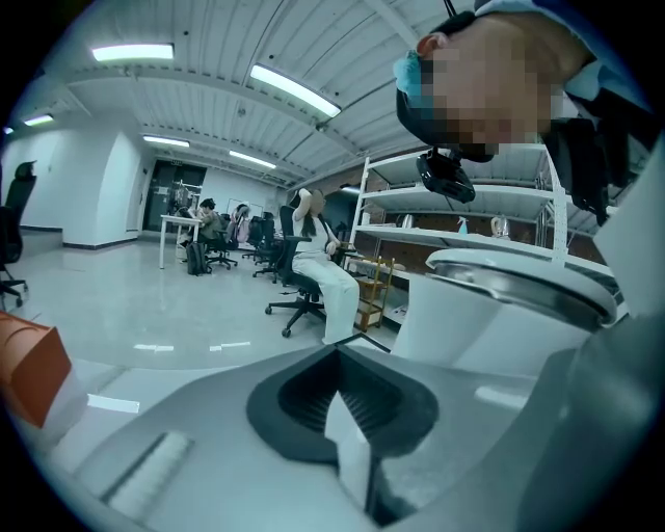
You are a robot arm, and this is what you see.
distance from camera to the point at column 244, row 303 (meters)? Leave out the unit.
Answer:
1.37
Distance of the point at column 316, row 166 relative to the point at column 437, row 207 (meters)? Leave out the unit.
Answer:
3.53
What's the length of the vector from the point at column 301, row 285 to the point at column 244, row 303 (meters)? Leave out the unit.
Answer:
0.72
